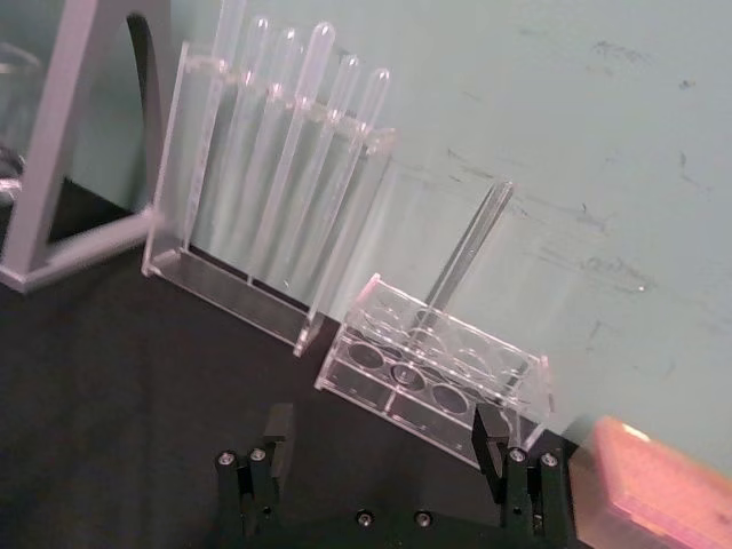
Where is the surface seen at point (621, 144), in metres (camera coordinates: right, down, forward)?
(0.176, -0.089, 0.305)

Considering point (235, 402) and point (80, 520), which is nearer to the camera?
point (80, 520)

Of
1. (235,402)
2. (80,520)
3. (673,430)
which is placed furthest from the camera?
(673,430)

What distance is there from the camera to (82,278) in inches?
13.57

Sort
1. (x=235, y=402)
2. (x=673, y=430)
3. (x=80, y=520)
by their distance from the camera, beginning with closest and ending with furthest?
(x=80, y=520) < (x=235, y=402) < (x=673, y=430)

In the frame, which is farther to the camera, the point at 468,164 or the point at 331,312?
the point at 331,312

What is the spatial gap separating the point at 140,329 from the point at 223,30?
21.7 centimetres

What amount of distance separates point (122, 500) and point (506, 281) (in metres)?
0.295

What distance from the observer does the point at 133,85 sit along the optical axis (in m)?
0.404

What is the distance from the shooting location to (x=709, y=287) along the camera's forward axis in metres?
0.320

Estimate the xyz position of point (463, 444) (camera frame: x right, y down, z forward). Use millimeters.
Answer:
(76, 128, 339)

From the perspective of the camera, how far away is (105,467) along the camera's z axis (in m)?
0.232

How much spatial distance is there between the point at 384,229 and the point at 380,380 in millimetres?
127

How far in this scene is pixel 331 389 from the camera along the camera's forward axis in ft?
1.108

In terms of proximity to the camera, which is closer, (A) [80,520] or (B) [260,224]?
(A) [80,520]

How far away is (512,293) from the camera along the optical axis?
0.367 metres

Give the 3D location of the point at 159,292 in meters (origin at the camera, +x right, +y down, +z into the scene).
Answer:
(-0.165, 0.014, 0.363)

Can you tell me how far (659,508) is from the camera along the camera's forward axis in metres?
0.284

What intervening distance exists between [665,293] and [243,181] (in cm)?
35.0

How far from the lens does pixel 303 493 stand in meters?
0.261

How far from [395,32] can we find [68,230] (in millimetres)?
321

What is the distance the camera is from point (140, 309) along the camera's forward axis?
0.338 metres

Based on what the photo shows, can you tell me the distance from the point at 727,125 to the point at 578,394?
224 millimetres
